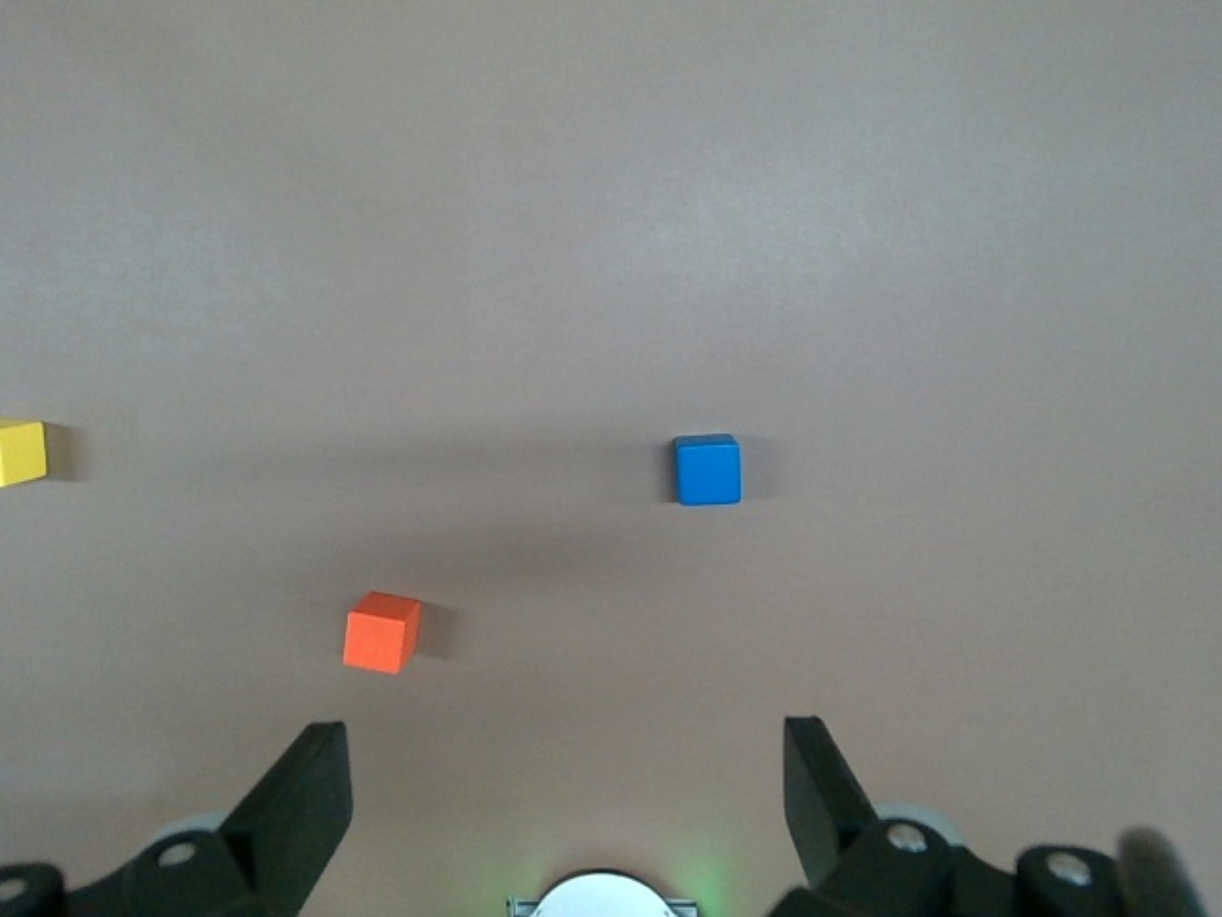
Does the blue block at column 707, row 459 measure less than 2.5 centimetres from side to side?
no
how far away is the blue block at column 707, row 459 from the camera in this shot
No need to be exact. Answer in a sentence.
The estimated depth of the blue block at column 707, row 459 from the camera is 59 centimetres.
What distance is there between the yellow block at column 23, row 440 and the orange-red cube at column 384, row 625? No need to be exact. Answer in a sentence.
The distance separating the yellow block at column 23, row 440 and the orange-red cube at column 384, row 625 is roughly 36 centimetres.
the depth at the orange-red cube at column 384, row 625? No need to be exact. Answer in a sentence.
In this image, the depth of the orange-red cube at column 384, row 625 is roughly 63 centimetres.
